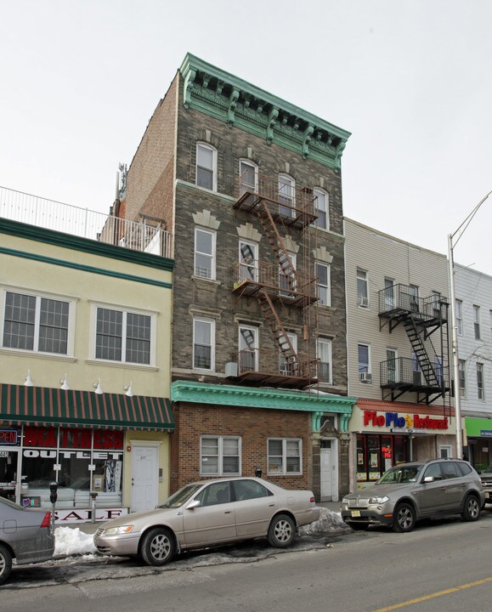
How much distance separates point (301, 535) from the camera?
46.1 ft

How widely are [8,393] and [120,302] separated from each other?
441 cm

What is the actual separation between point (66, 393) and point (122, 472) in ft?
9.66

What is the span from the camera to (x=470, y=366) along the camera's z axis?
31.1m

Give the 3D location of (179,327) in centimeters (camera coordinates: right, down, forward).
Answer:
(-217, 71, 2014)

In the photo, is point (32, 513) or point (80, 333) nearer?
point (32, 513)

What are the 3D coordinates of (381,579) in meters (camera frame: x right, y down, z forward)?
(2.01, 4.07, 9.17)

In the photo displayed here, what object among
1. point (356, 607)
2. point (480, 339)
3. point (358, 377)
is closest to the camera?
point (356, 607)

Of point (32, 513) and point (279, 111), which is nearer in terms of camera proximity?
point (32, 513)

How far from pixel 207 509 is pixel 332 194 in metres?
17.5

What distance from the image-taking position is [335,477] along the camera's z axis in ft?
76.4

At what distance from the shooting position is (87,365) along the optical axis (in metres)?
18.1

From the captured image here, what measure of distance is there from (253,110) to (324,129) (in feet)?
11.5

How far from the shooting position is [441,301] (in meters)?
28.0

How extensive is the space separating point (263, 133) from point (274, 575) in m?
18.4

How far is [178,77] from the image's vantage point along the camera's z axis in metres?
22.5

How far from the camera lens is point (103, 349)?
18562 mm

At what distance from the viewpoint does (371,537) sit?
44.9 ft

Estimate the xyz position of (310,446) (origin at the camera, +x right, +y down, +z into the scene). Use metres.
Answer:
(2.36, 5.15, 22.55)

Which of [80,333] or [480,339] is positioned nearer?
[80,333]

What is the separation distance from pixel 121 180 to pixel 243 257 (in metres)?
12.8

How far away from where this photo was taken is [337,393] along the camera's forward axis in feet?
78.8

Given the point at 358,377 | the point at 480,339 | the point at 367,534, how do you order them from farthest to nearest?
the point at 480,339 > the point at 358,377 > the point at 367,534
